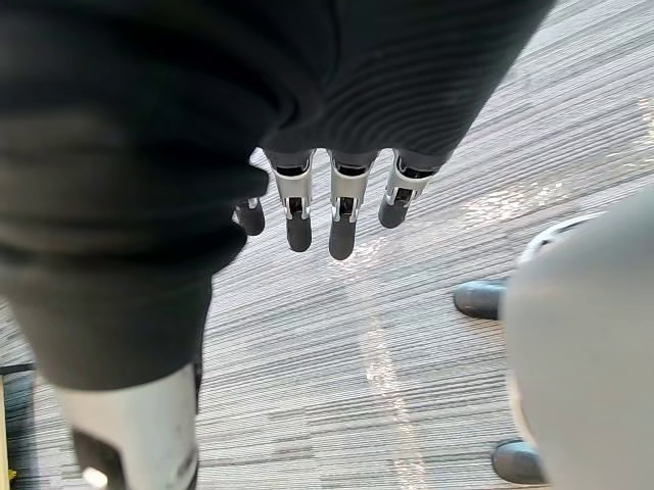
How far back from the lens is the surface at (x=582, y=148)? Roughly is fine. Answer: I'd say 48cm.
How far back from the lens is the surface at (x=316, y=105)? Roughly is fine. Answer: I'd say 6cm.
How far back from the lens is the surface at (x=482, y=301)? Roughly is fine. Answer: I'd say 50cm.
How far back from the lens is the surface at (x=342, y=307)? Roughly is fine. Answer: I'd say 62cm.
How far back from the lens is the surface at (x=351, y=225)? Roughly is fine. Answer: I'd say 17cm.
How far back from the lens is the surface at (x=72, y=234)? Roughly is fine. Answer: I'd say 4cm.
